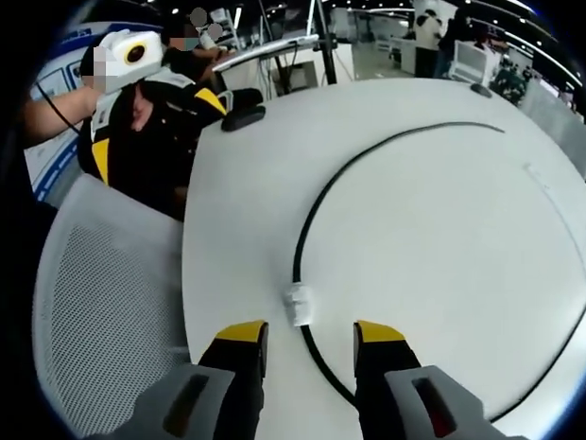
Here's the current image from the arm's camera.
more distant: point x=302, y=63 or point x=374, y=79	point x=302, y=63
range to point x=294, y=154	10.6 in
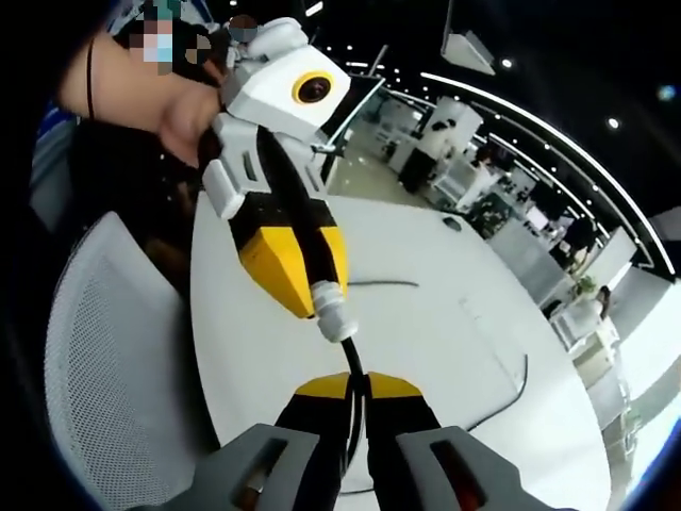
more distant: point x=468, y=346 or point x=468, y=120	point x=468, y=120
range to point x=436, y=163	121.1 in
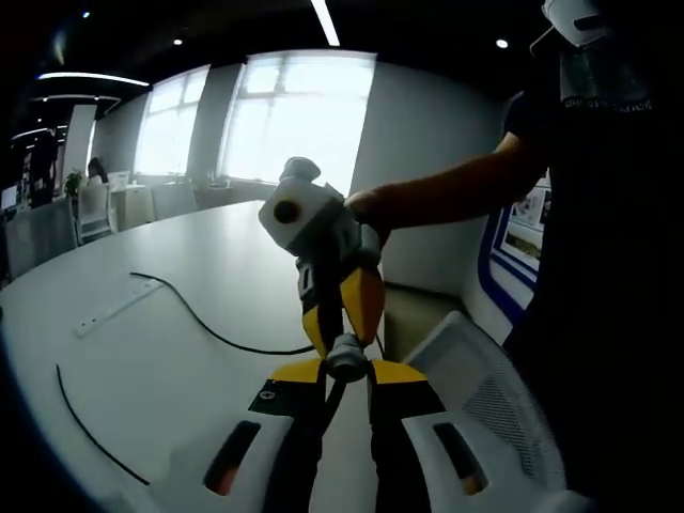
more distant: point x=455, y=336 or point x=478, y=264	point x=478, y=264
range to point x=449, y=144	76.7 in
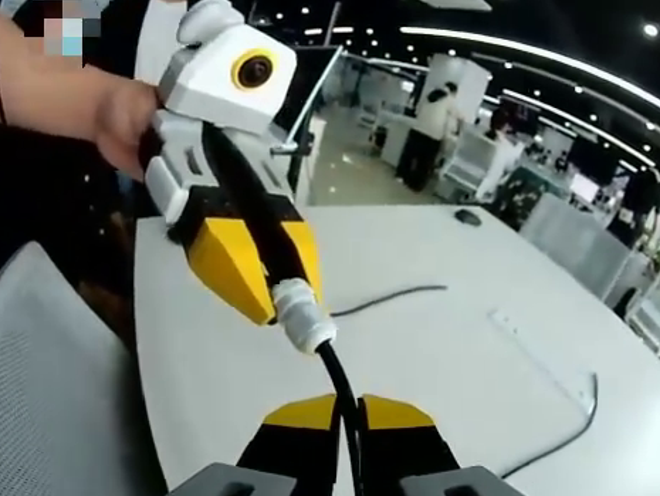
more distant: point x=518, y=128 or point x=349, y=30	point x=349, y=30
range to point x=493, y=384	14.7 in
